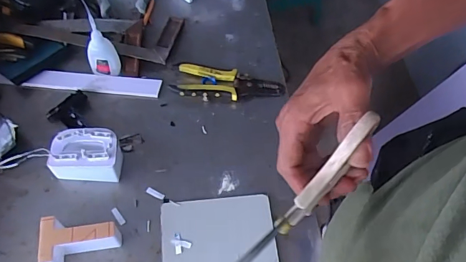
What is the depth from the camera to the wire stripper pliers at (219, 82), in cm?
62.5
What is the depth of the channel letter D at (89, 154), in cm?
53.5
